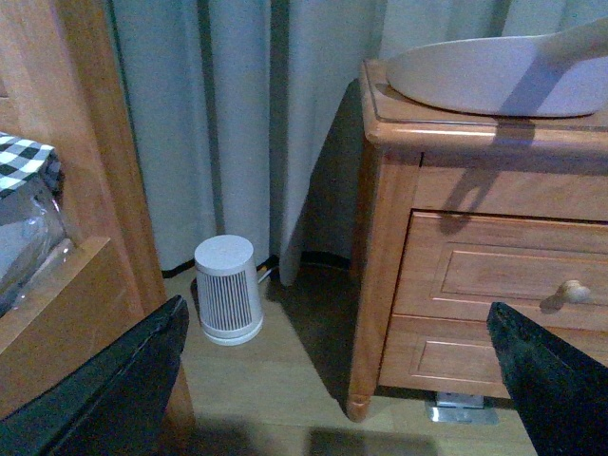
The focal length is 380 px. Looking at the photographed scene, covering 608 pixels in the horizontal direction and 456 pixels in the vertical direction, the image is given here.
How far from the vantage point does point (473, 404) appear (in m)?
0.656

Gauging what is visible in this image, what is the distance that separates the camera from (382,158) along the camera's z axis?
1.209 ft

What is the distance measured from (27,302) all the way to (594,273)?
1.762ft

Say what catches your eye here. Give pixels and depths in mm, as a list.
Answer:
- small white ribbed canister (228, 290): 732 mm

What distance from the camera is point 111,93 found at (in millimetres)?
339

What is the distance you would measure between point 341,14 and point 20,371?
636 mm

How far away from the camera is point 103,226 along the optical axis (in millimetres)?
351

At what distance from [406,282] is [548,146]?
0.660 ft

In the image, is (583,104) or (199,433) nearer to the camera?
(583,104)

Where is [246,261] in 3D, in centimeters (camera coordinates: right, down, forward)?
(-11.0, 5.5, 73.7)

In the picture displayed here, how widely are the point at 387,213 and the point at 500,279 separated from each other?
0.156 meters

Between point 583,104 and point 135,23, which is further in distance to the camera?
point 135,23

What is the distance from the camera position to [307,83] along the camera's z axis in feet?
2.113

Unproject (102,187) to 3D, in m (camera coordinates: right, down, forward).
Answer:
(-0.176, -0.040, 0.330)

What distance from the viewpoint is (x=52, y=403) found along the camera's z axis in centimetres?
6.4

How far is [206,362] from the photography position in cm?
73.4

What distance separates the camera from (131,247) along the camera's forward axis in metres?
0.380

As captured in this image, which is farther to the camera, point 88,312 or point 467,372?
point 467,372
